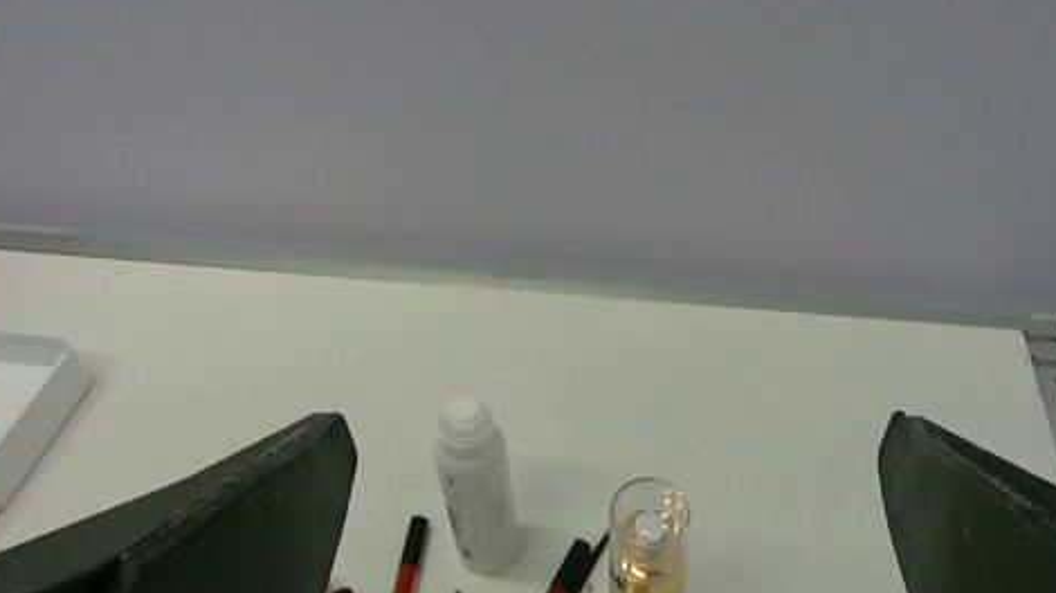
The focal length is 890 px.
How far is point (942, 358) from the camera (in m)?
0.739
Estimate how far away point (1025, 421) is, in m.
0.689
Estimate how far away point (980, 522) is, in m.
0.107
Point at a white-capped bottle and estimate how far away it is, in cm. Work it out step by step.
Pixel: (470, 452)
Endpoints: (443, 491), (509, 480)
Size in the image = √((509 - 443)² + (491 - 480)²) = 67 px
Physical size ≈ 4.1 cm
Depth = focal length · physical size / size in the image = 890 · 4.1 / 67 = 54.5 cm
